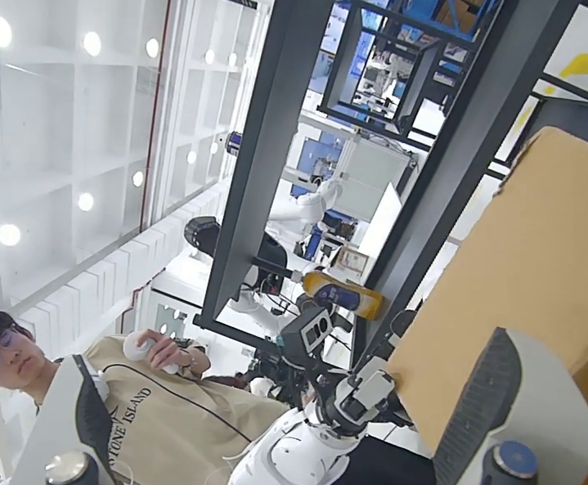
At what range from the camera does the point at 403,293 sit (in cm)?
68.2

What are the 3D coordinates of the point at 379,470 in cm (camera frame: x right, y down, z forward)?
(20.0, 54.5, 86.5)

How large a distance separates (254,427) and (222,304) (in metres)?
0.276

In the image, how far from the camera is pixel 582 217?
0.663 ft

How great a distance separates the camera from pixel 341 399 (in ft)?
1.332

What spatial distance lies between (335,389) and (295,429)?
0.096 m

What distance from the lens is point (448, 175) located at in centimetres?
68.5

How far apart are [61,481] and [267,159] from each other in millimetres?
662

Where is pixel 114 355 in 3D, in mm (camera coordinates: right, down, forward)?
(-433, 272, 917)

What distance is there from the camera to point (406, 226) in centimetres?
88.1

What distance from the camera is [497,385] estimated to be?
8.2cm

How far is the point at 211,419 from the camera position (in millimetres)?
801

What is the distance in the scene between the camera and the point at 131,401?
0.812 metres

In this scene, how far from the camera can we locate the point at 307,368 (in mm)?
453

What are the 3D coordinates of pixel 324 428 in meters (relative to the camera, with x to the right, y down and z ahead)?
(0.033, 0.220, 0.436)
